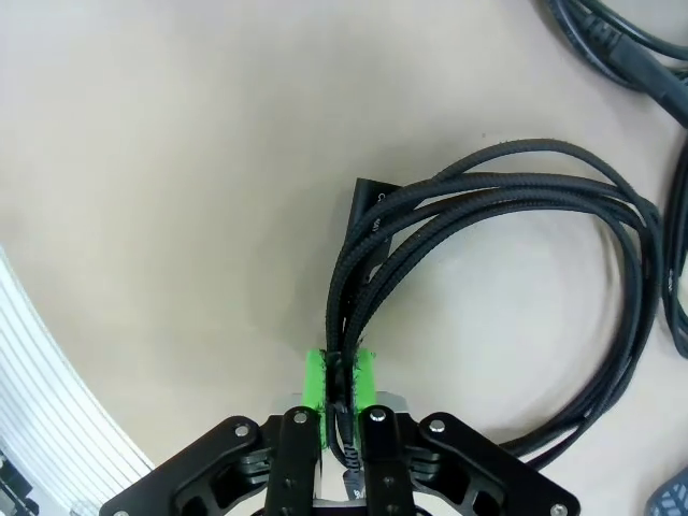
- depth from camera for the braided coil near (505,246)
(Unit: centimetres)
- 15.5 cm.
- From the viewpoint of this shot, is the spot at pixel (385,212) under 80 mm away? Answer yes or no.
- No.
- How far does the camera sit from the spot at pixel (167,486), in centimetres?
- That's 7.4 cm.
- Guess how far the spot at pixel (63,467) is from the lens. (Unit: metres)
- I'd estimate 0.429 m.
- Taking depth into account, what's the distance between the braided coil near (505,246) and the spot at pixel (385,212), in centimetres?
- I get 6.1 cm.
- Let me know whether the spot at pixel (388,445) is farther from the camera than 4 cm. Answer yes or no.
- Yes.
